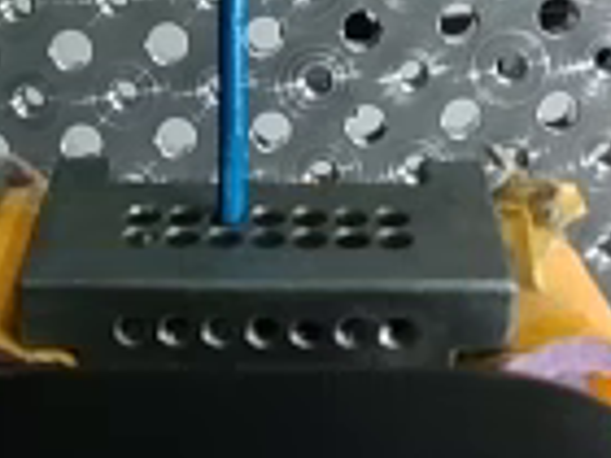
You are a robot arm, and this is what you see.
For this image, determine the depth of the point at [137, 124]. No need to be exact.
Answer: The point at [137, 124] appears at a camera distance of 0.28 m.
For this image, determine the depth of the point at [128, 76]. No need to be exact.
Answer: The point at [128, 76] appears at a camera distance of 0.27 m.
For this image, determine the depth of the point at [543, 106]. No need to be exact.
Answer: The point at [543, 106] appears at a camera distance of 0.28 m.
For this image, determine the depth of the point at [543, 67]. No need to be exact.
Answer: The point at [543, 67] appears at a camera distance of 0.27 m.
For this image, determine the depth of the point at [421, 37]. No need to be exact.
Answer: The point at [421, 37] appears at a camera distance of 0.27 m.
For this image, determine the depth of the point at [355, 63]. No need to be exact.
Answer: The point at [355, 63] appears at a camera distance of 0.27 m.
